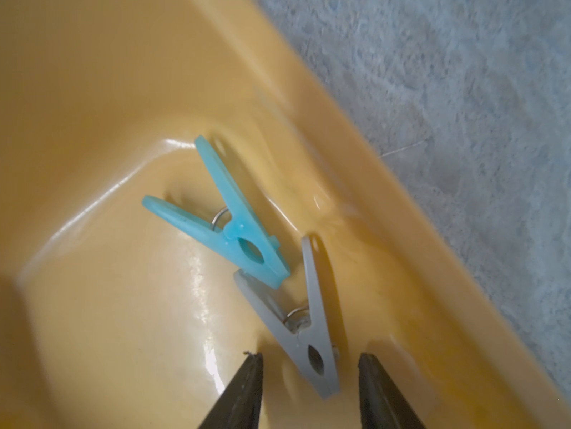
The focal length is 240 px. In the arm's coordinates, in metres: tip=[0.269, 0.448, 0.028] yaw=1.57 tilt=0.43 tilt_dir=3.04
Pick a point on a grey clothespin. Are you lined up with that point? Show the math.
Grey clothespin: pixel (313, 334)
Going straight down, the gripper lands at: (312, 363)
Error right in the picture ≈ 0.000 m
Error up in the picture ≈ 0.012 m
Picture right, in the arm's axes = (cos(yaw), sin(yaw)) = (cos(1.57), sin(1.57)) = (0.001, 1.000)
Picture up, in the arm's axes = (-sin(yaw), cos(yaw)) = (-1.000, 0.001)
Move = error right × picture right + error up × picture up = 0.000 × (0.001, 1.000) + 0.012 × (-1.000, 0.001) = (-0.012, 0.000) m
Target = tip + move = (0.269, 0.448) + (-0.012, 0.000) = (0.257, 0.448) m
Length of the move = √((-0.012)² + 0.000²) = 0.012 m
Lined up (within 0.02 m)? 0.012 < 0.02, so yes
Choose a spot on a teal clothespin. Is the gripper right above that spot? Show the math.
Teal clothespin: pixel (237, 230)
Going straight down, the gripper lands at: (312, 363)
Error right in the picture ≈ -0.027 m
Error up in the picture ≈ 0.049 m
Picture right, in the arm's axes = (cos(yaw), sin(yaw)) = (cos(1.57), sin(1.57)) = (0.001, 1.000)
Picture up, in the arm's axes = (-sin(yaw), cos(yaw)) = (-1.000, 0.001)
Move = error right × picture right + error up × picture up = -0.027 × (0.001, 1.000) + 0.049 × (-1.000, 0.001) = (-0.049, -0.027) m
Target = tip + move = (0.269, 0.448) + (-0.049, -0.027) = (0.220, 0.421) m
Length of the move = √((-0.049)² + (-0.027)²) = 0.056 m
Lined up (within 0.02 m)? 0.056 ≥ 0.02, so no
